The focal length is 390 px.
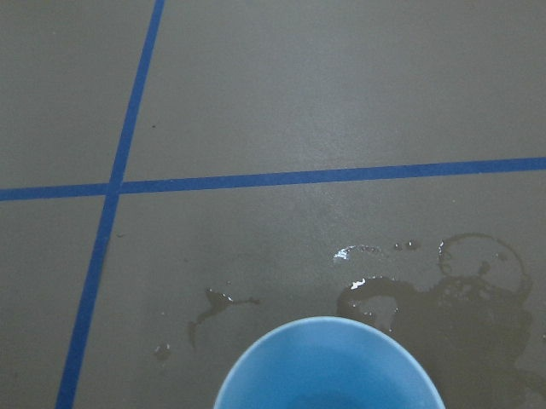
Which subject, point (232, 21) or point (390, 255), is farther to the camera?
point (232, 21)

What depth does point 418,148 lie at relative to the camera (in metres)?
0.276

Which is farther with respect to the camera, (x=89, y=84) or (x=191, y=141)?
(x=89, y=84)

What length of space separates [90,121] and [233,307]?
19.5 cm

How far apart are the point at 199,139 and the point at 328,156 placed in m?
0.097

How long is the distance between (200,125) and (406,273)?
0.183 metres

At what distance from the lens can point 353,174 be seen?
10.59 inches

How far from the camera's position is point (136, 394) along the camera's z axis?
210mm

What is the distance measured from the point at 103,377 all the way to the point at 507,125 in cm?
30.7

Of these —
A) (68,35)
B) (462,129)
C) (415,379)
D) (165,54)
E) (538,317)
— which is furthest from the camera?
(68,35)

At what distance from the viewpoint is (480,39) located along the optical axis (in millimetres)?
328

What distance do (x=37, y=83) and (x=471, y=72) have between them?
363mm

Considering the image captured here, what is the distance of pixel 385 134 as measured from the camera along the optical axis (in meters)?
0.284

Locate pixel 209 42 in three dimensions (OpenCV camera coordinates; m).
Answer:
(-0.057, -0.144, 0.352)

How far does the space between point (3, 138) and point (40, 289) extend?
0.470ft

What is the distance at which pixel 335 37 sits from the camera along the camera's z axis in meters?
0.343

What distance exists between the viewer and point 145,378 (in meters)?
0.213

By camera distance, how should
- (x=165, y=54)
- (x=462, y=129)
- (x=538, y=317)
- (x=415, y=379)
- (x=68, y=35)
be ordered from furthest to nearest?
(x=68, y=35), (x=165, y=54), (x=462, y=129), (x=538, y=317), (x=415, y=379)

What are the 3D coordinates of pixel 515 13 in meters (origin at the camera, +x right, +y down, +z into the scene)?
(0.211, -0.166, 0.341)

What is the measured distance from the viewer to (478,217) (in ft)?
0.805

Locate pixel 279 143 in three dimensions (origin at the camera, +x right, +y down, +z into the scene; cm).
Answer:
(0.5, -4.3, 28.7)

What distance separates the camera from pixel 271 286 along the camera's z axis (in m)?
0.233
